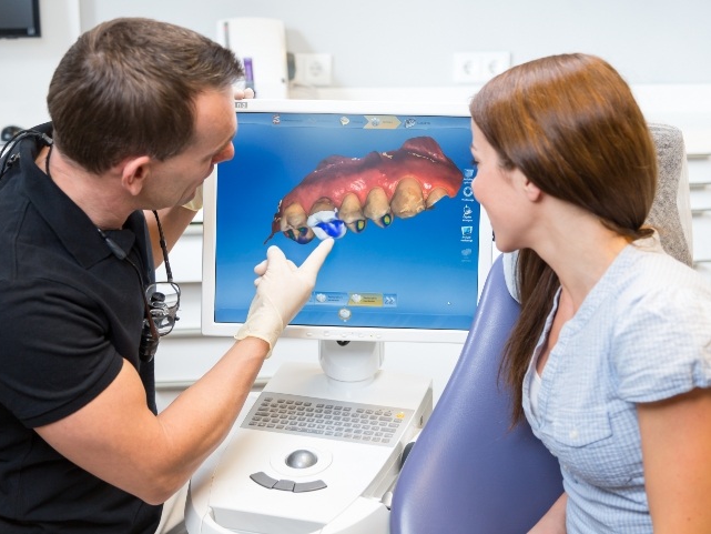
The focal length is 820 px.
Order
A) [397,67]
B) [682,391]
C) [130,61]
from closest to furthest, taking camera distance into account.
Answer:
[682,391] < [130,61] < [397,67]

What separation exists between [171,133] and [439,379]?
4.53 ft

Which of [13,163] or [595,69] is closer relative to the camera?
[595,69]

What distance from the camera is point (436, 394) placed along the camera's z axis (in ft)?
7.62

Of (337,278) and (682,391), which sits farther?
(337,278)

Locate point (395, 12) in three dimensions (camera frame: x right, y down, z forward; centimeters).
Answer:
(13, -80, 258)

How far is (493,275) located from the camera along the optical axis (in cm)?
130

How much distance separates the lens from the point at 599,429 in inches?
38.8

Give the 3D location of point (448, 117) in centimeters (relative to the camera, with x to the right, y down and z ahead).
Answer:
(15, -24, 130)

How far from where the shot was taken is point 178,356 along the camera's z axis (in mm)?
2263

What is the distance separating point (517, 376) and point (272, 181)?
0.50 metres

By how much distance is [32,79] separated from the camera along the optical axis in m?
2.50

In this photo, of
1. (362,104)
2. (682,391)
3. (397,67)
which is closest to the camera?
(682,391)

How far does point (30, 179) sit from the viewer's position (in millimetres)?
1098

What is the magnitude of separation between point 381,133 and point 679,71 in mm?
1746

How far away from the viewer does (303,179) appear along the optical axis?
52.2 inches

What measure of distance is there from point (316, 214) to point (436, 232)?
0.65 ft

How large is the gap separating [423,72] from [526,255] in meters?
1.52

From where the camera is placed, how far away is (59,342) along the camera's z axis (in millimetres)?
1000

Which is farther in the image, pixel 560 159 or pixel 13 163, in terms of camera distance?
pixel 13 163

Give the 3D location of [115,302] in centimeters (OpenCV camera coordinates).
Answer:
(-33, 5, 112)

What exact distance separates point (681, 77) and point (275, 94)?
1.33 meters

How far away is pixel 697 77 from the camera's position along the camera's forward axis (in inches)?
105
